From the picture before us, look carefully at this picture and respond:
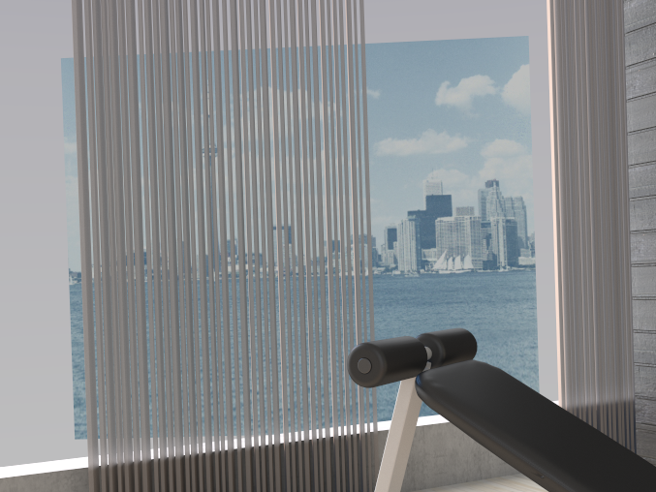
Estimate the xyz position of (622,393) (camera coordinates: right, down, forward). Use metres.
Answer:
(1.34, 0.67, 3.88)

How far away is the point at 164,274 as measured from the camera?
2.93m

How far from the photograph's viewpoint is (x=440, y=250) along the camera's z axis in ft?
106

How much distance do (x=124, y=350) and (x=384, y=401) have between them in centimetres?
3007

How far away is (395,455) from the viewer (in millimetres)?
1699

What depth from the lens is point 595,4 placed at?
3.93m

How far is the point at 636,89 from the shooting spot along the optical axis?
3.29m

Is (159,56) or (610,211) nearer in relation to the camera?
(159,56)

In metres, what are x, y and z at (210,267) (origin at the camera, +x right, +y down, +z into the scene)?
(-0.41, 0.08, 3.01)

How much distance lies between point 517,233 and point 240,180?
3016 centimetres

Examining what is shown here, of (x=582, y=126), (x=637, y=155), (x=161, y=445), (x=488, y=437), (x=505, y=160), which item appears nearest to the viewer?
(x=488, y=437)

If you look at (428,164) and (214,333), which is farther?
(428,164)

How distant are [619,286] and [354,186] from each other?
4.67 ft

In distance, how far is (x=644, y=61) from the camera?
326 cm

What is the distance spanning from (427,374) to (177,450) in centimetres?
160

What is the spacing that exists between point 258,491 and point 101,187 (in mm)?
1201

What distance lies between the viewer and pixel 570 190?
3.83m

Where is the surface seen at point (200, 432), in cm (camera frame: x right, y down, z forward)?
(-44, 65, 295)

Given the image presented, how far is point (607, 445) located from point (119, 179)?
1876mm

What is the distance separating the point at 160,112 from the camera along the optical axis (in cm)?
297

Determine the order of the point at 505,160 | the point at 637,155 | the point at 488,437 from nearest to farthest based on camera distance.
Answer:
the point at 488,437
the point at 637,155
the point at 505,160

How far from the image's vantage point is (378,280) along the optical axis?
1279 inches

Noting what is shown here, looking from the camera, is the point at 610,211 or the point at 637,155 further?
the point at 610,211
